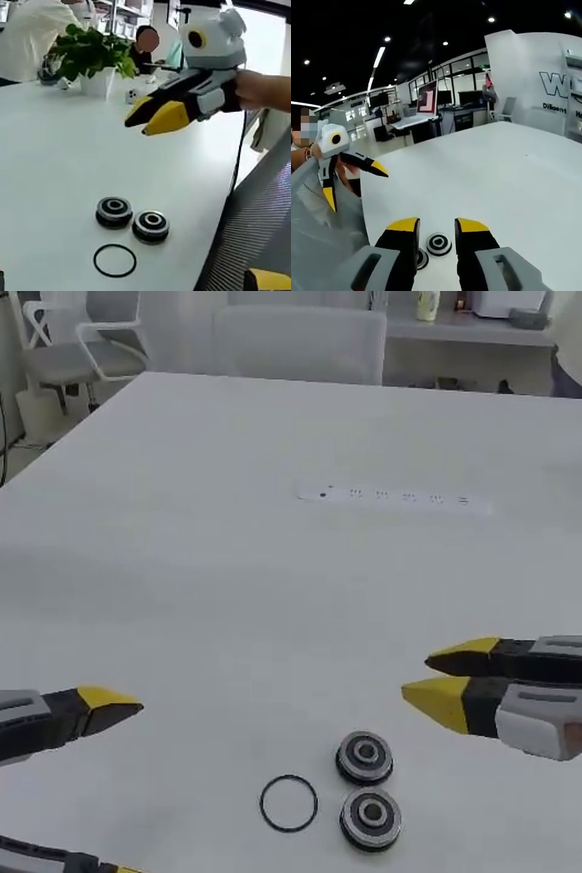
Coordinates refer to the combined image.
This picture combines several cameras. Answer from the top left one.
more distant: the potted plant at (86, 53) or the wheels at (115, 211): potted plant
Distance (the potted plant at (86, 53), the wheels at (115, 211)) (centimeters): 75
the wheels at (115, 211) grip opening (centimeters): 4
